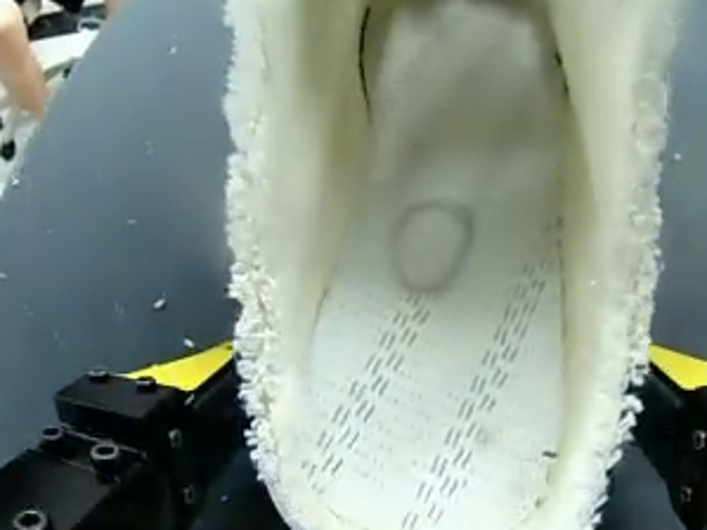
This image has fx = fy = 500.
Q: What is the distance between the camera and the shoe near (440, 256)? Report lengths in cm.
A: 13.5cm
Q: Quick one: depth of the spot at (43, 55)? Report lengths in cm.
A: 150.5cm
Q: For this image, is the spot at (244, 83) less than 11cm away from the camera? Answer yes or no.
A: Yes
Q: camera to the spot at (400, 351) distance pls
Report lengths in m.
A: 0.120m
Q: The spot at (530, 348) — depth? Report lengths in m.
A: 0.117m
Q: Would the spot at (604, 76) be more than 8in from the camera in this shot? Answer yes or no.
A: No
